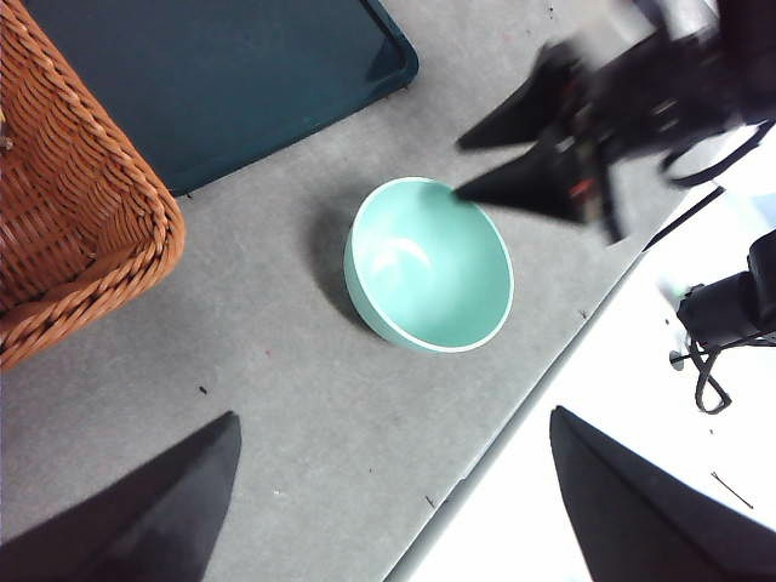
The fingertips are 0.217 meters off the table.
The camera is 0.328 meters above the table.
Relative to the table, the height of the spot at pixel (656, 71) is 0.188 meters.
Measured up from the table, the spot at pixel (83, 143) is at 0.053 meters.
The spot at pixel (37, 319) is 0.063 meters above the table.
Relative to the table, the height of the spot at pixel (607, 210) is 0.133 meters.
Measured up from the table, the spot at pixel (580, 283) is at 0.000 meters.
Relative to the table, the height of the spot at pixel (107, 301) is 0.061 meters.
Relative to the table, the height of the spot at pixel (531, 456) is 0.000 meters.
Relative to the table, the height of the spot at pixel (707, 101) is 0.198 meters.
